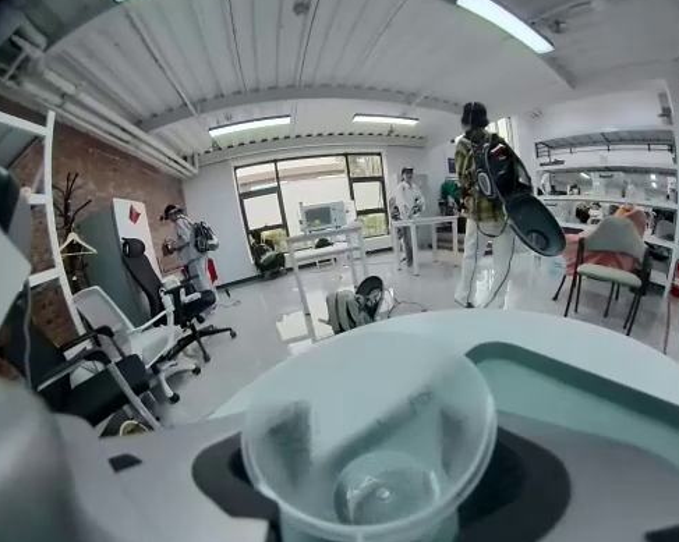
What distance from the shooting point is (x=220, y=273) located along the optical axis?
4.619 meters

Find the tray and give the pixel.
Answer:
(603, 399)

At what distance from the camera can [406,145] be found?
5.052 m

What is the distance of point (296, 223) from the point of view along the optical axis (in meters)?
5.002

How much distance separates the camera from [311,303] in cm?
249.9

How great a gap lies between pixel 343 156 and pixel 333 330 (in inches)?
187.05

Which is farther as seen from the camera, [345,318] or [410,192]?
[410,192]

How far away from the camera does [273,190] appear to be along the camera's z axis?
481.6cm

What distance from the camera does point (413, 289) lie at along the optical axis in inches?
92.02

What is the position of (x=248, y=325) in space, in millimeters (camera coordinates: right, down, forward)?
(-1000, 569, 2202)

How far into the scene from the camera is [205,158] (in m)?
4.102

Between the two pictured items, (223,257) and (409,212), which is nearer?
(409,212)

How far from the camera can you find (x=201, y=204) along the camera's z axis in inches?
170.09

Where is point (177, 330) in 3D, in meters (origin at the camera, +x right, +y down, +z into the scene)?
(-1.315, 0.434, 1.477)

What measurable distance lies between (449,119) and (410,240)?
306.2cm

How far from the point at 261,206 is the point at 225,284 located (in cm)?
195.3

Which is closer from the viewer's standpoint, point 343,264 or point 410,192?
point 410,192

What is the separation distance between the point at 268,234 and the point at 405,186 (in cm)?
328.9

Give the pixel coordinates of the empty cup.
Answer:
(370, 456)
